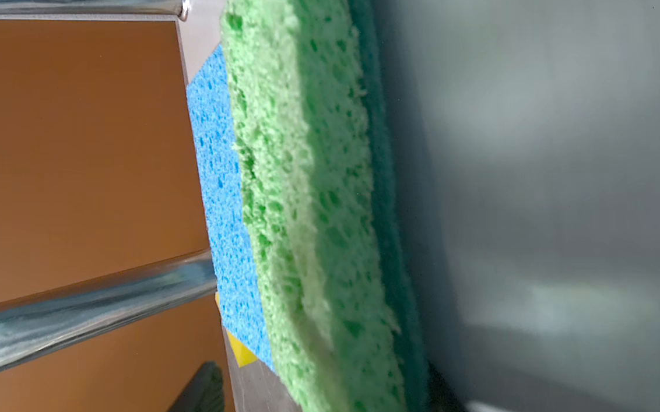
[request] Let me check the distance from pixel (165,90) to pixel (169,119). Use cm. Round it.
[reply] About 4 cm
[request] Give me the range from the camera to pixel (375,354). Use cm. Round it.
[reply] About 8 cm
[request] Is pixel (169,119) or is pixel (444,140) the farther one from the camera?
[reply] Pixel (169,119)
[request] If you measured straight from pixel (354,272) to pixel (477,3) with a ruler, what would you get (cm)? Round it.
[reply] About 5 cm
[request] Identify the one closer to the camera: pixel (165,90) or pixel (477,3).
[reply] Pixel (477,3)
[request] Tell me if pixel (343,247) is nearer to the camera than 15 cm.
[reply] Yes
[request] At what distance from the camera does pixel (354,272) appear (cm)? Round it.
[reply] About 8 cm
